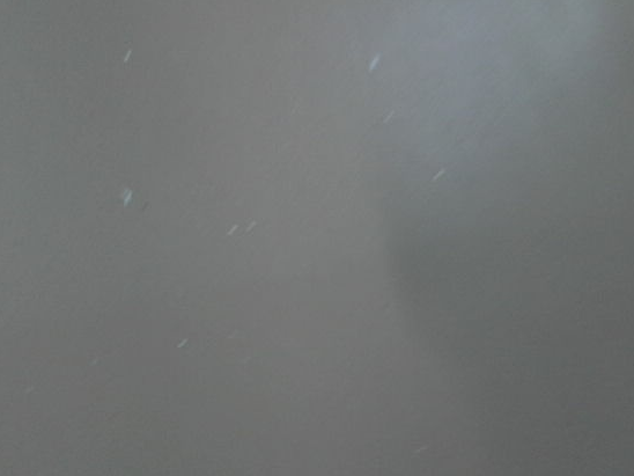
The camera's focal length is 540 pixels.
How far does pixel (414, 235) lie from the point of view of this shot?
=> Roughly 0.293 m.
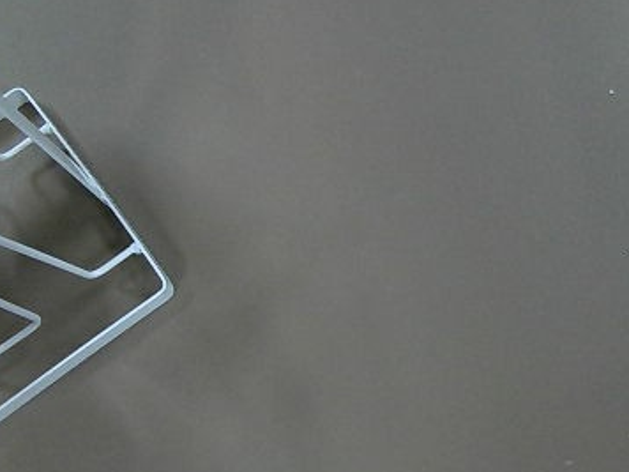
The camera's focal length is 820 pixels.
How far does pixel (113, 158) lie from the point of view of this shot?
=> Roughly 0.427 m.
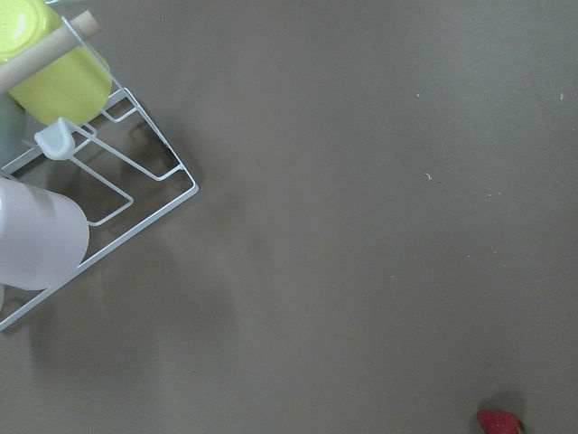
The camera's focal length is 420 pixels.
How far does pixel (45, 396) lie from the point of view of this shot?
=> Roughly 0.373 m.
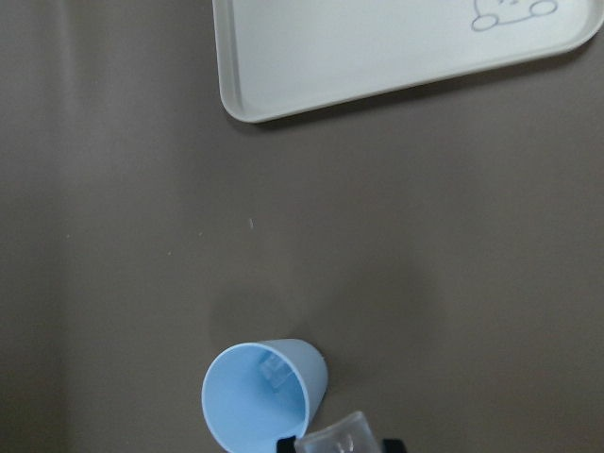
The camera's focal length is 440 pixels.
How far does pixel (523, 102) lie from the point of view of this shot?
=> Roughly 0.323 m.
